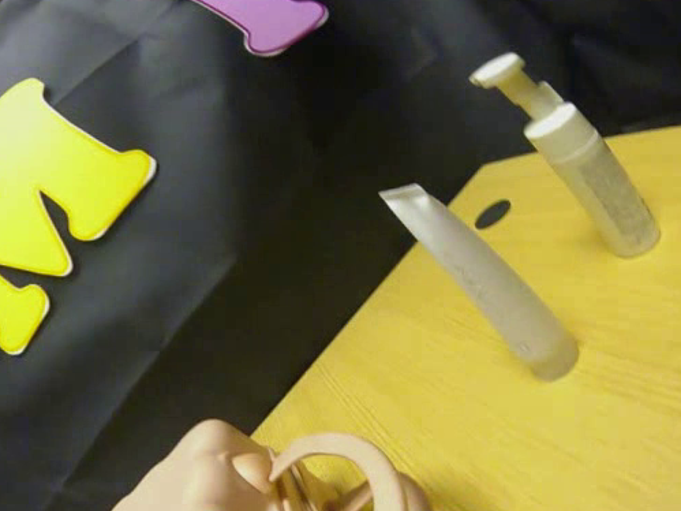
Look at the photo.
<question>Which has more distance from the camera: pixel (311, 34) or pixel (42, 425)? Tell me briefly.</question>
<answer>Farther: pixel (311, 34)</answer>
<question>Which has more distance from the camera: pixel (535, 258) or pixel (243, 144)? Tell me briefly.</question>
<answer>Farther: pixel (243, 144)</answer>
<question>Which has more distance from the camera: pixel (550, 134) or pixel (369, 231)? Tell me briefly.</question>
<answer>Farther: pixel (369, 231)</answer>
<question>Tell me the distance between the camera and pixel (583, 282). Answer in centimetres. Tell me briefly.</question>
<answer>Close to 33.0 cm.</answer>
